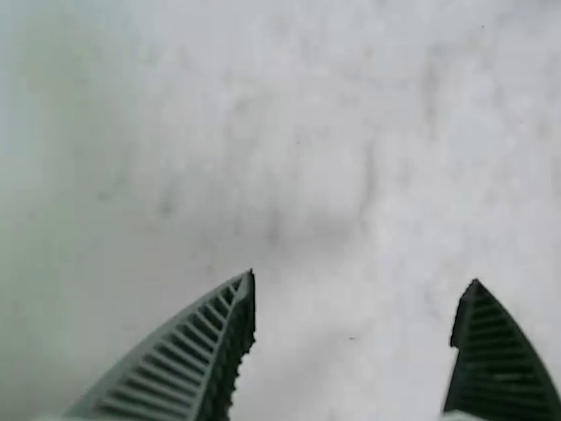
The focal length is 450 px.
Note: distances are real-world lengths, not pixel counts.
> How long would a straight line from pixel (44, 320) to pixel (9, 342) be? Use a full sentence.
Pixel (9, 342) lies at a distance from pixel (44, 320) of about 18 mm.
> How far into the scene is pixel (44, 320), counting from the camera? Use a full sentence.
In this image, the depth of pixel (44, 320) is roughly 182 mm.
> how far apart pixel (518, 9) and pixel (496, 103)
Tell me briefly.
The estimated distance from pixel (496, 103) to pixel (518, 9) is 36 mm.
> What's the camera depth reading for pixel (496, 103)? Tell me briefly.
The depth of pixel (496, 103) is 162 mm.
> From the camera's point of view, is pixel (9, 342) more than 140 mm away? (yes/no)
Yes.
